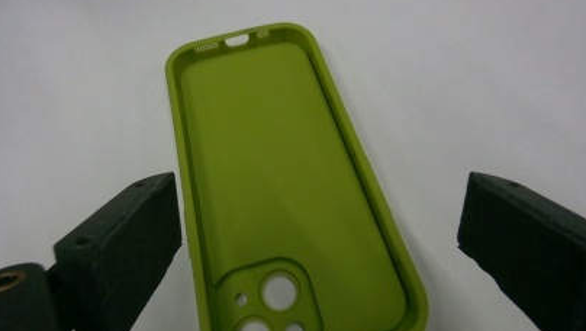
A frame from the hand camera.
Question: Give the pixel coordinates of the green phone case.
Answer: 289,209

